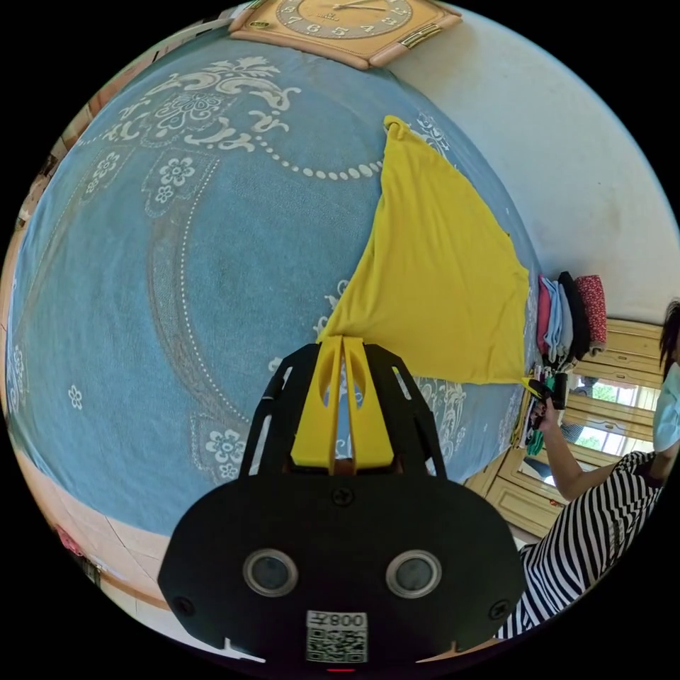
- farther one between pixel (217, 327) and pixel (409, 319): pixel (409, 319)
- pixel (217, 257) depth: 13.7 centimetres
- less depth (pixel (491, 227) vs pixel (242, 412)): pixel (242, 412)
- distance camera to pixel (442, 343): 27.0 centimetres
